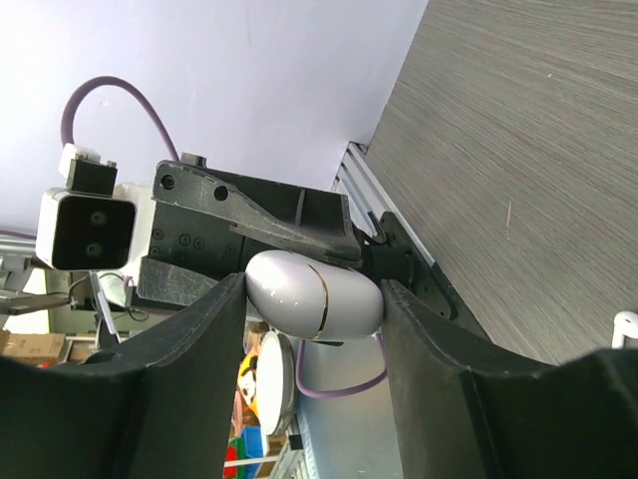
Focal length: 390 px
Query: How far are you from the white earbud near (621, 319)? Measure from the fingertips. Use centimetres. Just the number.
Result: 22.8
